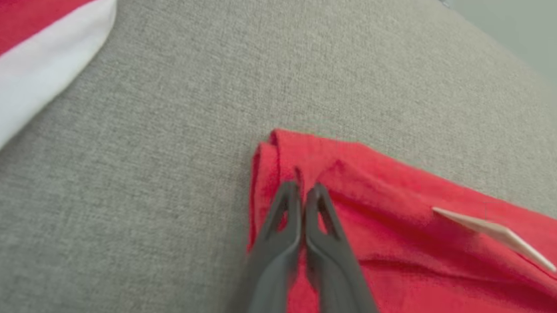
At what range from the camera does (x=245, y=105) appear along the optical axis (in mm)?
145

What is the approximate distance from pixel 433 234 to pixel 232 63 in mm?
122

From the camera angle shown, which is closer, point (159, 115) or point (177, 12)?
point (159, 115)

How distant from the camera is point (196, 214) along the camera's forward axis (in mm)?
116

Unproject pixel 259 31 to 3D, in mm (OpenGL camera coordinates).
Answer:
(-9, 64, -170)

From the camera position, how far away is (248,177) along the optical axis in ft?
0.429

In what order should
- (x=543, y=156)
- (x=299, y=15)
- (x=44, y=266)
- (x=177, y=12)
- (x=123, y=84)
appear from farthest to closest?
1. (x=543, y=156)
2. (x=299, y=15)
3. (x=177, y=12)
4. (x=123, y=84)
5. (x=44, y=266)

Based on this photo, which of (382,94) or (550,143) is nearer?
(382,94)

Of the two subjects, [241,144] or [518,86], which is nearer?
[241,144]

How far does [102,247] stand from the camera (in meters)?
0.100

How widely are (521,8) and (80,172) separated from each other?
880mm

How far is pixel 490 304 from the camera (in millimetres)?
153

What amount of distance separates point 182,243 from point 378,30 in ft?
0.622

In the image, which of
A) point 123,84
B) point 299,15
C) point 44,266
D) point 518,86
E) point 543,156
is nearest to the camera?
point 44,266

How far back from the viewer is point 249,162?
133mm

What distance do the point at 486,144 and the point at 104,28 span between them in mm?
233

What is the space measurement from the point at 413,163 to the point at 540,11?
770 mm

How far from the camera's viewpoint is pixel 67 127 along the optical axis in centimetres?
11.1

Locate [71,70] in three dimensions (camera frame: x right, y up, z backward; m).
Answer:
(-0.071, 0.030, -0.115)

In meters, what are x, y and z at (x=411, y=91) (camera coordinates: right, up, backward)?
(0.085, 0.042, -0.206)

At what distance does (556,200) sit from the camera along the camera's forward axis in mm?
233

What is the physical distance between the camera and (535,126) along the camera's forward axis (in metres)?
0.276

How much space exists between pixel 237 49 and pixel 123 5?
50 millimetres
